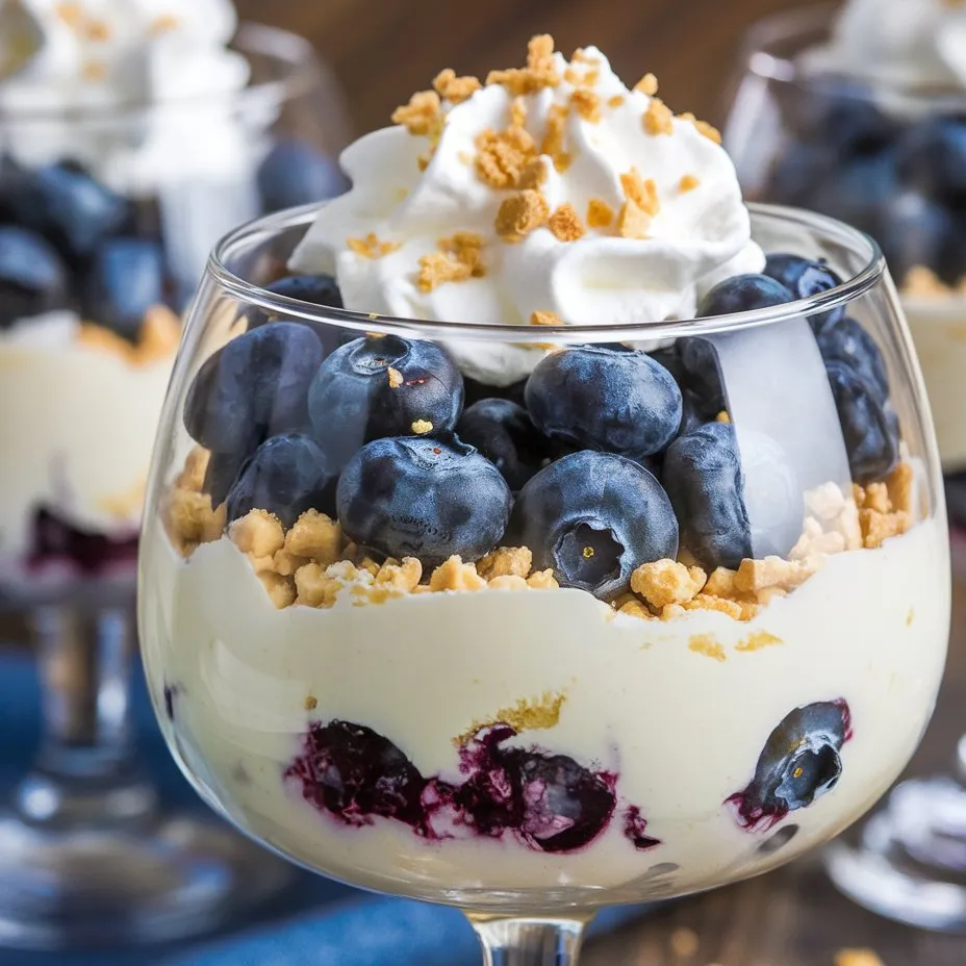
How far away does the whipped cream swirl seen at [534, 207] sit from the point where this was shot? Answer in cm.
It's roughly 30.9 cm from the lens.

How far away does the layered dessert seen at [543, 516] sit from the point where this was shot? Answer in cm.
It's roughly 28.0 cm from the lens.

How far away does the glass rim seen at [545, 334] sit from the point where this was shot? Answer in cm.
It's roughly 27.9 cm from the lens.

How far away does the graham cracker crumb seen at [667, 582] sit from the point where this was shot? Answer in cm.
It's roughly 28.1 cm from the lens.

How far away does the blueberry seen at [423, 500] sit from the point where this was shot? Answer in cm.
It's roughly 27.9 cm from the lens.

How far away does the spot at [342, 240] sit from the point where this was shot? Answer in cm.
It's roughly 31.9 cm from the lens.

